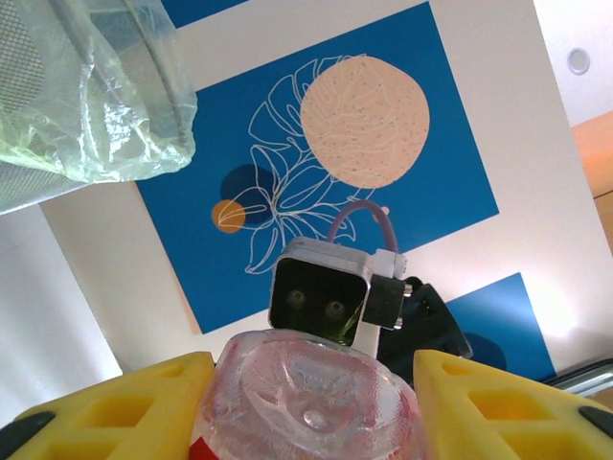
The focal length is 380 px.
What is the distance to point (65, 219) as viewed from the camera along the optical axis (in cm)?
67.8

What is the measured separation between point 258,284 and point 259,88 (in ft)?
1.168

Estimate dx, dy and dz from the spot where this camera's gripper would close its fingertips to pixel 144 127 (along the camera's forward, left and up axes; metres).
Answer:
(0.219, 0.137, 0.119)

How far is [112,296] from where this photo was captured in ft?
2.286

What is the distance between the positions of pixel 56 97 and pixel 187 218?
423 millimetres

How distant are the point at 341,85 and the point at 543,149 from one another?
0.400 m

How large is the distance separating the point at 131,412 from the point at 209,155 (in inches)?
25.48

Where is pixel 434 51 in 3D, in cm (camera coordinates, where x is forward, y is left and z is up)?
(67.9, -23.1, 32.3)

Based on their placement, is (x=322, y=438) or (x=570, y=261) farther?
(x=570, y=261)

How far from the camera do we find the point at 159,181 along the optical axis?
0.680 meters

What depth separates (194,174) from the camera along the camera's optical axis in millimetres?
682

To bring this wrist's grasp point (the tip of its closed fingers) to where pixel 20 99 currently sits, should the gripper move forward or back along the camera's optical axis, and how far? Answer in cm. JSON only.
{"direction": "forward", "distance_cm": 18.1}

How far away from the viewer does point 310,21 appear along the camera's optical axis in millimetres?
665

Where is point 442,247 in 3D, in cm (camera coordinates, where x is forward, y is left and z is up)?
(71.4, -25.8, -3.5)

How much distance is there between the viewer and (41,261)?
55.0cm

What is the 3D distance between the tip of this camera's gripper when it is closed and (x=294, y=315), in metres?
0.082

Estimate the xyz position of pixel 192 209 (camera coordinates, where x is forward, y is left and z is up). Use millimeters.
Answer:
(688, 208, 37)

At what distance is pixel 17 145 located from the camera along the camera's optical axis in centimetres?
29.9

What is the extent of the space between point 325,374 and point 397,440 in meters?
0.021

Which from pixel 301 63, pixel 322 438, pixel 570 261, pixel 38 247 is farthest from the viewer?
pixel 570 261

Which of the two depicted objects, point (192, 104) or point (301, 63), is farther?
point (301, 63)

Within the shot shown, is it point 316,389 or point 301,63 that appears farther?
point 301,63

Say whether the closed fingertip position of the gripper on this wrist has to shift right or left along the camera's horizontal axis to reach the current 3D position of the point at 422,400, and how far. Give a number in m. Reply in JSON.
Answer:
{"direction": "right", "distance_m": 0.023}

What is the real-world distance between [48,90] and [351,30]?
0.544 m

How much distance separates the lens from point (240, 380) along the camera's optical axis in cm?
8.3

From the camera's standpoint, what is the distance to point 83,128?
0.969ft

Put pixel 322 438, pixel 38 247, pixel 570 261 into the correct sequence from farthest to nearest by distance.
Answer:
pixel 570 261
pixel 38 247
pixel 322 438
